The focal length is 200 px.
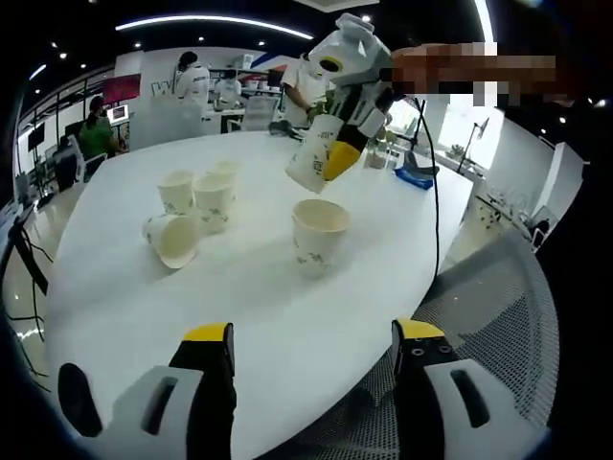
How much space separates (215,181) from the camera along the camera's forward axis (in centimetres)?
29.9

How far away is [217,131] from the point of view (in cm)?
243.8

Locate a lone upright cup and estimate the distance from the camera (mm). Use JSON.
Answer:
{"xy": [320, 230], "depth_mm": 235}

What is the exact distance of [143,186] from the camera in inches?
16.00

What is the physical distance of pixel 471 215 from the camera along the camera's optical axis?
278.2 centimetres

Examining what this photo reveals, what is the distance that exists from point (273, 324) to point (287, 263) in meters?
0.103

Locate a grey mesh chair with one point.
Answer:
(488, 296)

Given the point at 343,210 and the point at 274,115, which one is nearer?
the point at 343,210

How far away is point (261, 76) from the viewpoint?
164.72 inches

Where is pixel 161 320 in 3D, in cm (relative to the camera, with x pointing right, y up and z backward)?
(-17.7, -10.9, -17.1)

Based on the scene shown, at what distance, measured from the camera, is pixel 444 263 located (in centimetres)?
34.9

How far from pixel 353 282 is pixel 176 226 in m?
0.260

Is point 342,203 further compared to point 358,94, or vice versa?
point 342,203

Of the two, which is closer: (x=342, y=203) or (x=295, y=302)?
(x=295, y=302)

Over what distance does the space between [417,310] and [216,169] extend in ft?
1.392

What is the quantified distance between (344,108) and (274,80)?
414.5cm

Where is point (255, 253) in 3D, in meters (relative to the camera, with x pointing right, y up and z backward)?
(-0.085, -0.039, -0.297)

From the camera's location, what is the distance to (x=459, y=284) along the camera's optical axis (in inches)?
10.41

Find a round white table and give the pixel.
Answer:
(125, 307)

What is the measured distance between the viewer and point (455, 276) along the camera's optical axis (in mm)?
283
